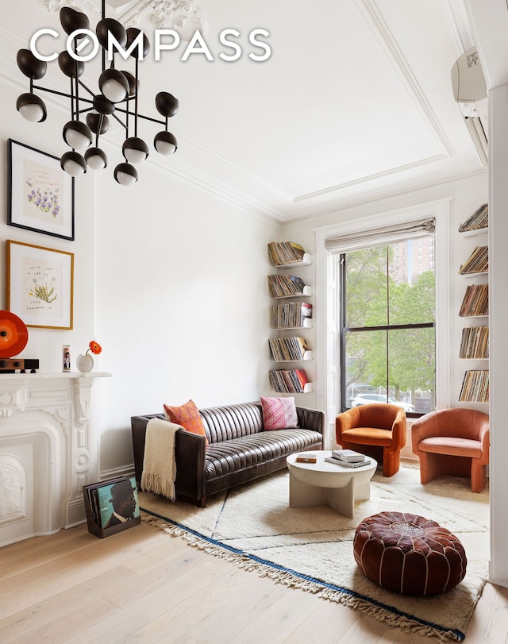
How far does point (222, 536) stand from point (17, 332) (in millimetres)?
1882

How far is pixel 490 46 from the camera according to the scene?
7.05 ft

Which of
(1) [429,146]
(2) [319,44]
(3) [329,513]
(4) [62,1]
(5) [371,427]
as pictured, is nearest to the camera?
(4) [62,1]

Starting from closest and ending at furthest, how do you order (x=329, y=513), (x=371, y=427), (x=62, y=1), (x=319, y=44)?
(x=62, y=1), (x=319, y=44), (x=329, y=513), (x=371, y=427)

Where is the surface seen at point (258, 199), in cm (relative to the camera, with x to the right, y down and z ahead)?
(5, -150, 534)

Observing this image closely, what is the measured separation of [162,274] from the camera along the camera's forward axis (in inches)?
169

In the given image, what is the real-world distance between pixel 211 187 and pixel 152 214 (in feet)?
3.03

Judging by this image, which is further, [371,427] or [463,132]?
[371,427]

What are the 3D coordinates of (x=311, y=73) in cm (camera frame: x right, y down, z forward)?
(40, -174, 304)

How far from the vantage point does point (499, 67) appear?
2.30 m

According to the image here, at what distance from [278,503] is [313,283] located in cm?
301

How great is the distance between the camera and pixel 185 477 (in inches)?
131

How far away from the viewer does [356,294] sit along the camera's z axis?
5648 millimetres

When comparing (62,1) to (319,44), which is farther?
(319,44)

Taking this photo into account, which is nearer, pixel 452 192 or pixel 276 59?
pixel 276 59

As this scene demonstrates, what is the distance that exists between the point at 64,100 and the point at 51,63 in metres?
0.34

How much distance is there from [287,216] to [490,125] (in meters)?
3.55

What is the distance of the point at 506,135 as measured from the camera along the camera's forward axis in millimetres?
2381

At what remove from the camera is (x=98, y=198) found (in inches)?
146

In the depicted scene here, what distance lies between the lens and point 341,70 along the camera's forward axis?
9.86ft

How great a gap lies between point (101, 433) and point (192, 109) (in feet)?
9.07

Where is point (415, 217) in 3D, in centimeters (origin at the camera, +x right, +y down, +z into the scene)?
(182, -117, 489)

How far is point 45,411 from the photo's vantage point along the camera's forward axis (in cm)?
292
